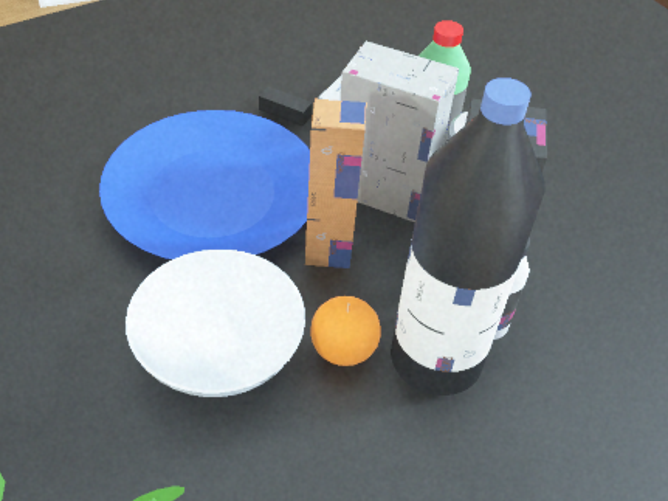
Input: Find the real distance, not the image one, between the spot at pixel (x=256, y=185) and the bowl near (x=216, y=323).
Output: ~19.7 cm
Input: What's the camera's distance to the plate near (x=208, y=185)?
Output: ~91.1 cm
Input: How far is the box near (x=334, y=180) from where the picture was taken?
Output: ~75.4 cm
Input: Which is the more faraway one, the spot at pixel (x=564, y=194) or the bowl near (x=216, y=323)?
Output: The spot at pixel (x=564, y=194)
Input: Which is farther away in this picture, the spot at pixel (x=364, y=304) or the spot at pixel (x=152, y=169)?
Output: The spot at pixel (x=152, y=169)
Input: is the spot at pixel (x=439, y=203) behind the spot at pixel (x=64, y=121) depth-wise
Output: No
Input: I need the actual distance from the spot at pixel (x=439, y=203) to the box near (x=334, y=180), not the on-screen one.
Output: ~18.3 cm
Input: Can you measure the spot at pixel (x=364, y=304) to the plate near (x=208, y=185)?
Output: ~26.7 cm
